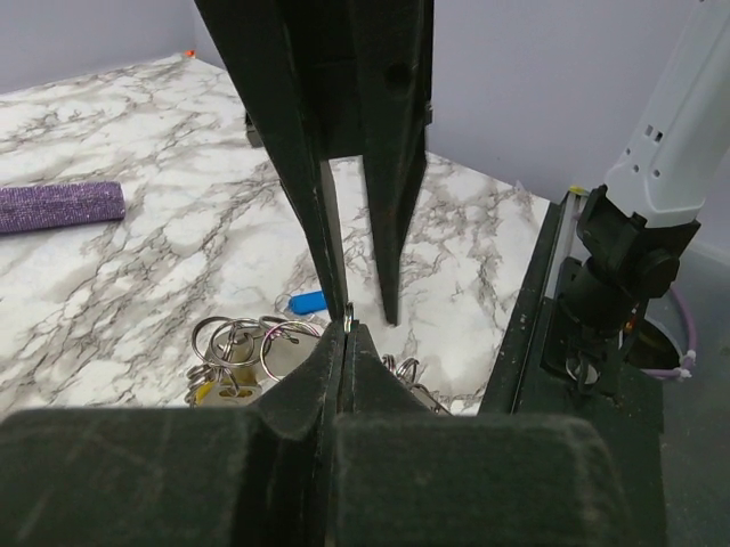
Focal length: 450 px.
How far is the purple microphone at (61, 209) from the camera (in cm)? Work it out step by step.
Actual span ~ 4.0 cm
Edge pixels: (60, 184), (63, 227)
Apparent span = sqrt((63 - 60)**2 + (227 - 184)**2) = 43 px
Depth = focal length * actual span / apparent span = 450 * 4.0 / 43 = 41.9 cm
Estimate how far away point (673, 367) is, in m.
0.45
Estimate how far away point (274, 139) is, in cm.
13.5
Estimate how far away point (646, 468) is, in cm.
35.5
